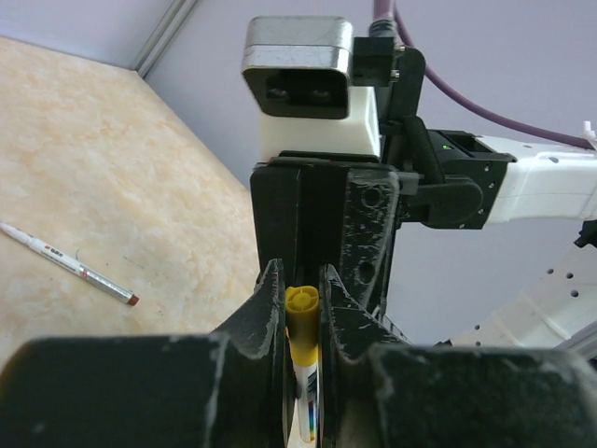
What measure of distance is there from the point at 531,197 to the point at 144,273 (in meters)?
0.364

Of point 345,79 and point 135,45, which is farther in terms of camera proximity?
point 135,45

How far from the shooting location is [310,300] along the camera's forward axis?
11.9 cm

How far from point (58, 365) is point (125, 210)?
441mm

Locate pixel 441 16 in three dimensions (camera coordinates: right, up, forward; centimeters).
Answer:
(24.2, 36.5, 63.2)

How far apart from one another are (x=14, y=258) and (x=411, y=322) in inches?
27.33

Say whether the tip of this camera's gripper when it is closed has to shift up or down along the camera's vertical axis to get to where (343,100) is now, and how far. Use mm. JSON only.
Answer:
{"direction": "up", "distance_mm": 70}

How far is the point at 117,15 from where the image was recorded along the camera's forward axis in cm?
64.6

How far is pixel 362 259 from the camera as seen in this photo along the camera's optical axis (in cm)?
16.1

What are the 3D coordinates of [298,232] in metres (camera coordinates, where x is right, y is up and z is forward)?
(-0.002, -0.004, 0.170)

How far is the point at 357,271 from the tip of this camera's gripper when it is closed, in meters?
0.027

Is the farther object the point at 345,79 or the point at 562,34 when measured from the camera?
the point at 562,34

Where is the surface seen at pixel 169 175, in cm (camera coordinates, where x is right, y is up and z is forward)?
(-20.5, 7.4, 55.5)

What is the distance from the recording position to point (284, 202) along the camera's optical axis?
16.4 cm

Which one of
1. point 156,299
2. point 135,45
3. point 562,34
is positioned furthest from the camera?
point 135,45

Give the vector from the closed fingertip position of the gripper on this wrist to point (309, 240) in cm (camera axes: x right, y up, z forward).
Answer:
(0.2, 1.1, 3.0)

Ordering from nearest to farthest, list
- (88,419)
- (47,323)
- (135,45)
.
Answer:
(88,419) < (47,323) < (135,45)

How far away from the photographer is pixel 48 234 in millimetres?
332

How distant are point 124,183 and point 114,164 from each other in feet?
0.117

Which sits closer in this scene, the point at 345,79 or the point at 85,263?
the point at 345,79

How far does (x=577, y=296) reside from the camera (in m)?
0.363

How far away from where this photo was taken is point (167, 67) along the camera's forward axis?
0.777 meters

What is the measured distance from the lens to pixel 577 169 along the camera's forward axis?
0.274 metres

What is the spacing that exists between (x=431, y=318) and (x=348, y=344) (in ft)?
2.490

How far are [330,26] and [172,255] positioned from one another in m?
0.362

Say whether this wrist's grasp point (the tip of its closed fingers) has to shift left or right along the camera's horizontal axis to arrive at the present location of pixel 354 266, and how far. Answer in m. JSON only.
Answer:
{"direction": "right", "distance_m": 0.022}

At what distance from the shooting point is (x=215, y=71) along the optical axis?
0.753 m
